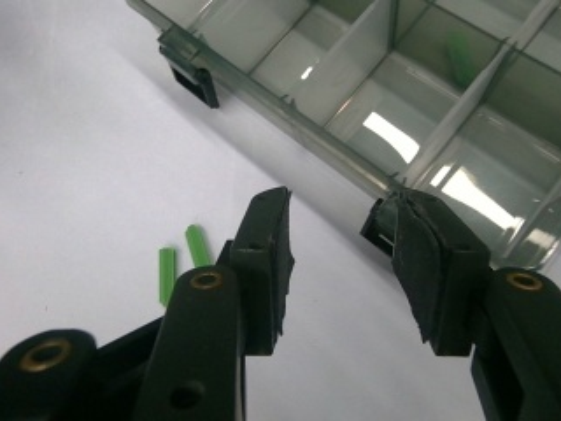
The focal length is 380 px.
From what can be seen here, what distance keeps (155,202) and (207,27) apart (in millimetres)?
82

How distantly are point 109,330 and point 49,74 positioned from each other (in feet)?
0.469

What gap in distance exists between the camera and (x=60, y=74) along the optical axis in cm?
21.6

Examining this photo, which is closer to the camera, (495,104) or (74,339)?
(74,339)

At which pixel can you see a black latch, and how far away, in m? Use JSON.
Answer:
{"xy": [191, 83], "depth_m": 0.179}

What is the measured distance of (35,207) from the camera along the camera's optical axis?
0.651 feet

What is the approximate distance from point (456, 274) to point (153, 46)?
19.8cm

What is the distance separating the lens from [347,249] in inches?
6.31

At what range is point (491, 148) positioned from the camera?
0.156 metres

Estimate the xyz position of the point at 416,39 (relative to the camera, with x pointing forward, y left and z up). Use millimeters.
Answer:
(156, -58, 72)

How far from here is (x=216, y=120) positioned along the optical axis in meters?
0.189

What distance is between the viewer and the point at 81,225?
0.626 feet

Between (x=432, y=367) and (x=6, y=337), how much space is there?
18.9cm

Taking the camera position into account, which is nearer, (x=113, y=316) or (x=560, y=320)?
(x=560, y=320)

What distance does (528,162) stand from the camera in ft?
0.496

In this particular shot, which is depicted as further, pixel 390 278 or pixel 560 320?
pixel 390 278

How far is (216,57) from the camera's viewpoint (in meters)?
0.145

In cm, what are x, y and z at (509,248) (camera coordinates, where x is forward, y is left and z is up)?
(14.5, -9.2, -1.5)
